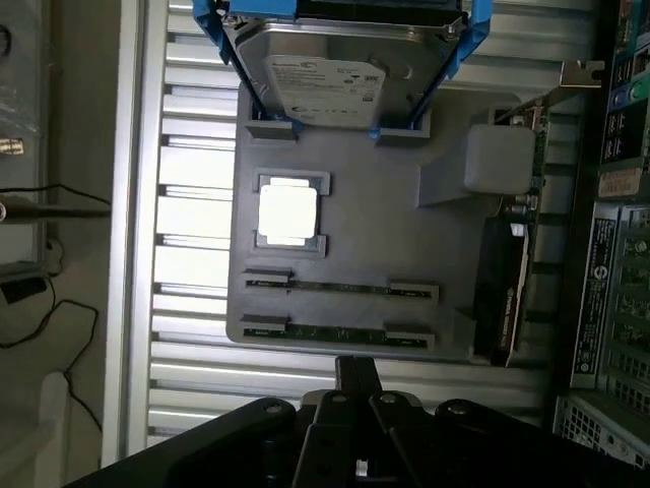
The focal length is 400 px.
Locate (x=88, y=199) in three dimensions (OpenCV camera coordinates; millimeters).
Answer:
(-680, -141, 1147)

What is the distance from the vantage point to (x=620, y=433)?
0.251m

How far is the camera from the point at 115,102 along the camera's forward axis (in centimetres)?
112.7

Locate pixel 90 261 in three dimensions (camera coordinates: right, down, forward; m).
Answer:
(-0.702, 0.039, 1.193)

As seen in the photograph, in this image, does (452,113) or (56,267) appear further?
(56,267)

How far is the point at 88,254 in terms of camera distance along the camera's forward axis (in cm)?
119.2

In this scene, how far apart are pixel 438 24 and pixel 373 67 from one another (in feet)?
0.134

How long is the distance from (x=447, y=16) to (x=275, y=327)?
0.720 feet

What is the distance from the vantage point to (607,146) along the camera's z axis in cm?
28.4

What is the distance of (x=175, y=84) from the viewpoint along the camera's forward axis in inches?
12.46

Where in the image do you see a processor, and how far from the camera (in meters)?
[287, 211], 0.296 meters

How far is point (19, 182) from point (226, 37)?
1.145m

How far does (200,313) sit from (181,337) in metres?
0.026

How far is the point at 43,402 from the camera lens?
1213 millimetres

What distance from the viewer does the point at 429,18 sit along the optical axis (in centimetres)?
15.7

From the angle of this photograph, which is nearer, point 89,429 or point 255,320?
point 255,320

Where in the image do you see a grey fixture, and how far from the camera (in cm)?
[366, 234], 30.9 cm

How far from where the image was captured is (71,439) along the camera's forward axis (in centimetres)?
123.8

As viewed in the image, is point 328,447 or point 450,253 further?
point 450,253
